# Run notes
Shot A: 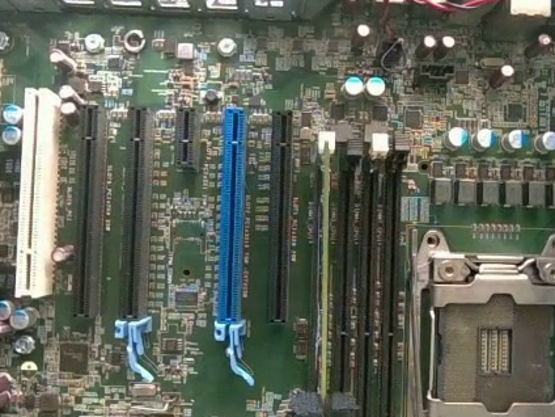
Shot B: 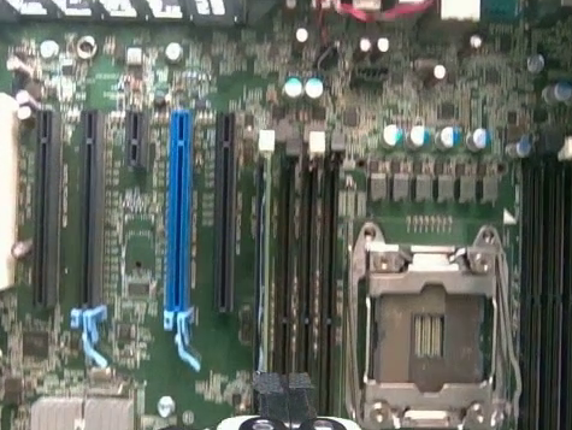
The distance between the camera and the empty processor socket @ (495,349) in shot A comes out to 221 millimetres.
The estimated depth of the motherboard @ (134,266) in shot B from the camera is 219 millimetres.
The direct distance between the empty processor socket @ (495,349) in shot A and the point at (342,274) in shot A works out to 75 millimetres.
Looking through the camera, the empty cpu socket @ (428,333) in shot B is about 226 millimetres away.
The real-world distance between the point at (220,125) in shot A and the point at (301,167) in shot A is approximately 40 millimetres.
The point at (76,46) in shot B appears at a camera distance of 217 millimetres.
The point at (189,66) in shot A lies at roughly 232 millimetres from the camera.
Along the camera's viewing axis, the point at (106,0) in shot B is 198 millimetres out.
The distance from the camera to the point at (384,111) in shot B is 227 millimetres.
